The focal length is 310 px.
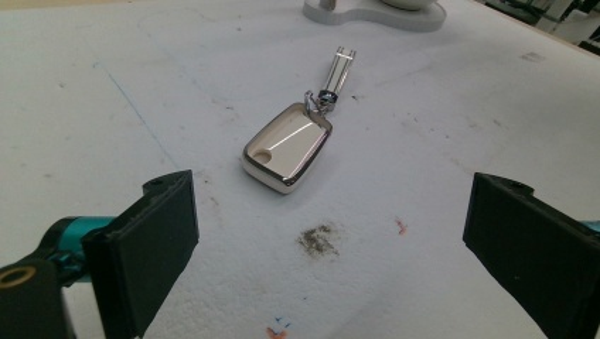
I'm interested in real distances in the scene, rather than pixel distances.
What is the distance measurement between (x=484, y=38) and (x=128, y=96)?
1.632ft

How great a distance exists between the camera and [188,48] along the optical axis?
0.290m

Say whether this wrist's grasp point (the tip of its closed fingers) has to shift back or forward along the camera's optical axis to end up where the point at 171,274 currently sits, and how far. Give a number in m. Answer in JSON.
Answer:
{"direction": "back", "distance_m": 0.034}

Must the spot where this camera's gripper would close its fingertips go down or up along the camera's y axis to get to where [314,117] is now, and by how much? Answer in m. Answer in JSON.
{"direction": "up", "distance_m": 0.044}

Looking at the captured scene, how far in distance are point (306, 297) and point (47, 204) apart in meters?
0.143

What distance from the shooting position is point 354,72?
12.46 inches

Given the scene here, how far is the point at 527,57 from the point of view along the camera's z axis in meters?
0.447

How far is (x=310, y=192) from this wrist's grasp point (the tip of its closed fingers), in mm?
84

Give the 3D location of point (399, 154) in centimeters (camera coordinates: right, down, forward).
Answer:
(7.7, -1.2, 23.9)

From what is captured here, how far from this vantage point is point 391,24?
42.4 cm

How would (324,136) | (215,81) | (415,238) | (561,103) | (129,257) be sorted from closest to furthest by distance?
(129,257), (415,238), (324,136), (215,81), (561,103)

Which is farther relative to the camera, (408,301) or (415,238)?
(415,238)

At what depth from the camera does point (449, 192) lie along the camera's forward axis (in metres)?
0.221

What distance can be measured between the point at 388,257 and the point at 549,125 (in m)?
0.274

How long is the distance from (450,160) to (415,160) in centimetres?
3.3

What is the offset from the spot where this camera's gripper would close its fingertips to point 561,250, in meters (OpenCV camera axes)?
(0.047, 0.010, -0.047)

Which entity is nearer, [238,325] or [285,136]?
[238,325]

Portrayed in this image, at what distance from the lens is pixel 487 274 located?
0.180m

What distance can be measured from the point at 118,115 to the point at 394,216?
0.199 metres

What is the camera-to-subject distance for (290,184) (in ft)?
0.600

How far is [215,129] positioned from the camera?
0.221 meters

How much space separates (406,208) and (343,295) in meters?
0.078

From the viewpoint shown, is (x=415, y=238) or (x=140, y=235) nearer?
(x=140, y=235)

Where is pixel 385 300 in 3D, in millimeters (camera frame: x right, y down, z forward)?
(44, 67, 157)

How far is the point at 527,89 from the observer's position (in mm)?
369

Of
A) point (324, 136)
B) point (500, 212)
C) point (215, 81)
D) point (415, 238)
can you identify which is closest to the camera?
point (500, 212)

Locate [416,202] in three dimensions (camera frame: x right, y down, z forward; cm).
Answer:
(7.9, 2.3, 20.8)
